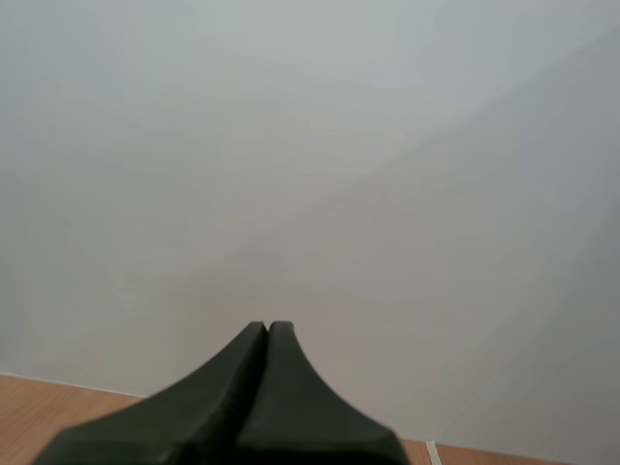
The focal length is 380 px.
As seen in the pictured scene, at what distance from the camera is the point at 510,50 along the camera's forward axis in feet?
1.335

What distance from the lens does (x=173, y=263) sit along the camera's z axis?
0.478 meters

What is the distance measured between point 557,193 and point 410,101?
0.203 m

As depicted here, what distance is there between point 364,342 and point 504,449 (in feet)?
0.782

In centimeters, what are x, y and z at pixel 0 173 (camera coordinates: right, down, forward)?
(-39.8, -7.9, 47.1)

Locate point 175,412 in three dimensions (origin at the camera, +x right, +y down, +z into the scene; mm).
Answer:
(-22, 29, 60)

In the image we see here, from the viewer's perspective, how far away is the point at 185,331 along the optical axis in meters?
0.494

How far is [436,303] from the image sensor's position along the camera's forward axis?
46.5cm

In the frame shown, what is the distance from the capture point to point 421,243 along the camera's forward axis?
0.453m

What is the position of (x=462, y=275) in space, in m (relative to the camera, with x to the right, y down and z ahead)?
(0.181, 0.048, 0.457)

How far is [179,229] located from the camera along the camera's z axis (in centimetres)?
46.9

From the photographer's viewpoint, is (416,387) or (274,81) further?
(416,387)

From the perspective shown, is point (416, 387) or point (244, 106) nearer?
point (244, 106)

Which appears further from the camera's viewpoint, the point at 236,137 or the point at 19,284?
the point at 19,284

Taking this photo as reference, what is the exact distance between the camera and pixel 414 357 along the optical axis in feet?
1.572

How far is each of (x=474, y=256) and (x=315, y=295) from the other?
0.655ft

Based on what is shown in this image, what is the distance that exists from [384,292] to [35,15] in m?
0.523

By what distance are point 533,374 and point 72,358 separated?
613 millimetres

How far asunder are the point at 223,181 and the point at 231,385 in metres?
0.405

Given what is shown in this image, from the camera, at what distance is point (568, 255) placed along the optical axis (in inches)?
17.50

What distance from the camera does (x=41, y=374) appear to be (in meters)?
0.519
